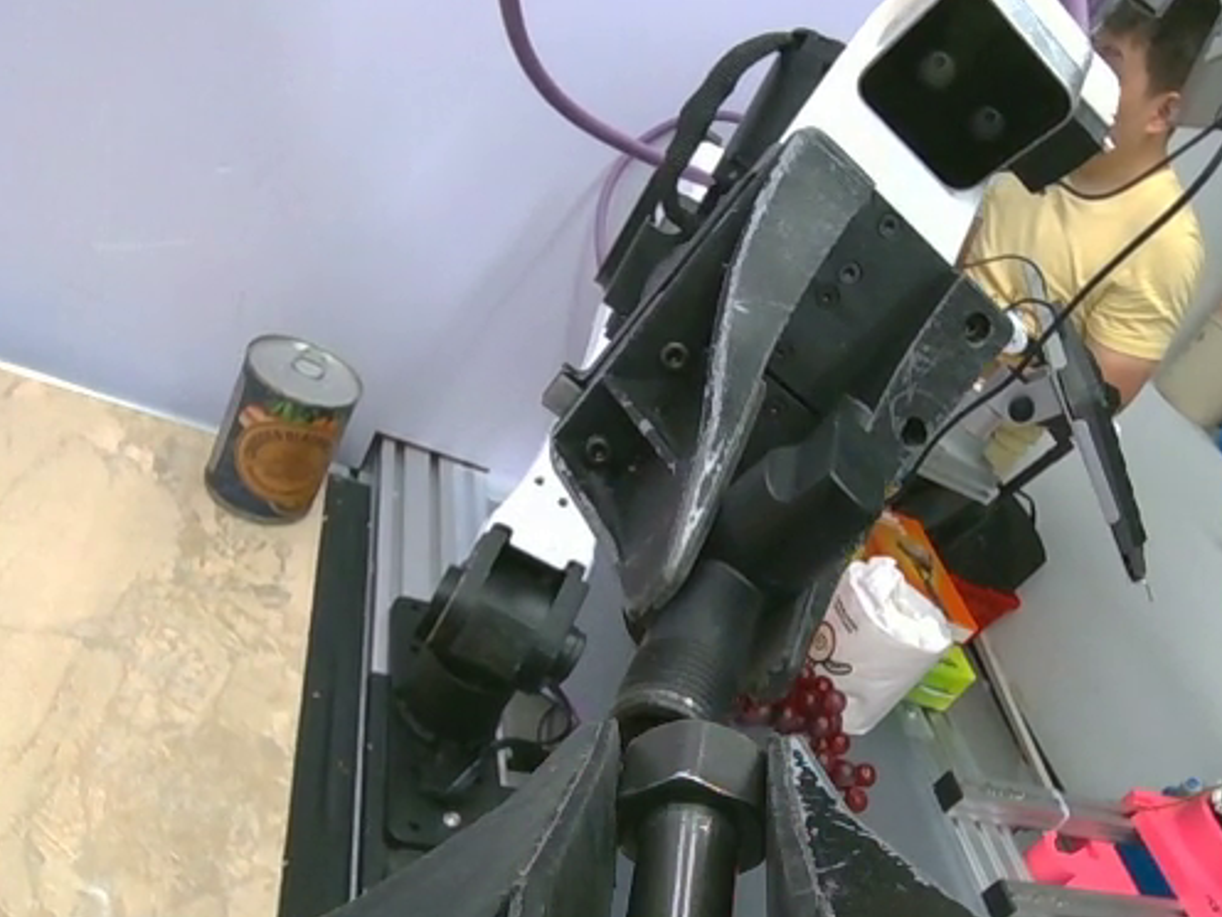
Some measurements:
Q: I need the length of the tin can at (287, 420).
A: ~12.5 cm
